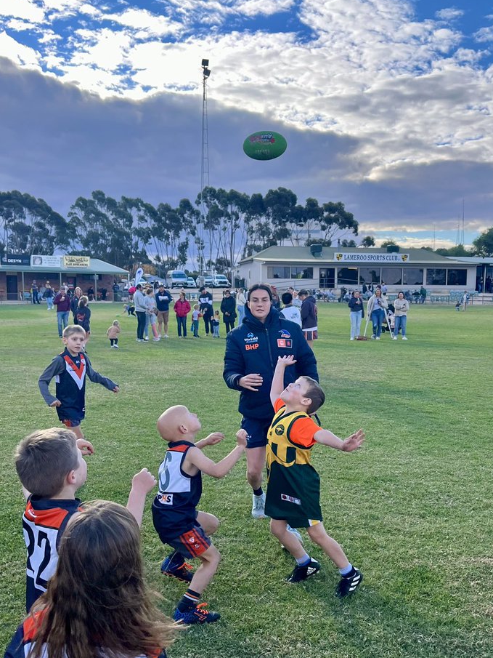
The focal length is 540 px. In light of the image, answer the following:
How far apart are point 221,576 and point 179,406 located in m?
1.62

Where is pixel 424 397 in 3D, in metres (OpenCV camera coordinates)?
(3.70, 1.42, 10.98)

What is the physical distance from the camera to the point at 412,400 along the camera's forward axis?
34.9ft

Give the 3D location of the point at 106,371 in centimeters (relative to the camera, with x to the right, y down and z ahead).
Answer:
(-363, 113, 1395)

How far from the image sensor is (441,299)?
55.8 metres

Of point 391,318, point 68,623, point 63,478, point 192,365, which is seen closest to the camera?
point 68,623

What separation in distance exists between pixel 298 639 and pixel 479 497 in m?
3.26

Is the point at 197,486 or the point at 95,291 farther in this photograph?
the point at 95,291

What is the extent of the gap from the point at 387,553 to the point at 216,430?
4365 millimetres

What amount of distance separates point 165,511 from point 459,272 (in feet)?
229

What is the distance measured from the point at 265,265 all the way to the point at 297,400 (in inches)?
2511

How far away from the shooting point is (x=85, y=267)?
200 ft

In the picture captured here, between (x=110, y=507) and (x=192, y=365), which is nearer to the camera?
(x=110, y=507)

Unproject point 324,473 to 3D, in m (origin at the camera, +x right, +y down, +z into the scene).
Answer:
(0.98, 1.83, 6.65)

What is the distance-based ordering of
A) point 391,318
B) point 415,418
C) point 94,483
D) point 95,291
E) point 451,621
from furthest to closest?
point 95,291
point 391,318
point 415,418
point 94,483
point 451,621

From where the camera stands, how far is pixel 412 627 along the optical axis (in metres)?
3.53

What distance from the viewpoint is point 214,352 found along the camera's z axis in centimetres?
1775

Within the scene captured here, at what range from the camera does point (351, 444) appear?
3484 millimetres

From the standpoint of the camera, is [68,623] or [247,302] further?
[247,302]

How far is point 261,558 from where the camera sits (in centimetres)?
451

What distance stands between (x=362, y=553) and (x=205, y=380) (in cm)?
851

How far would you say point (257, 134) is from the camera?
23374mm

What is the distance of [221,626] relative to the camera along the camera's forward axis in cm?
358
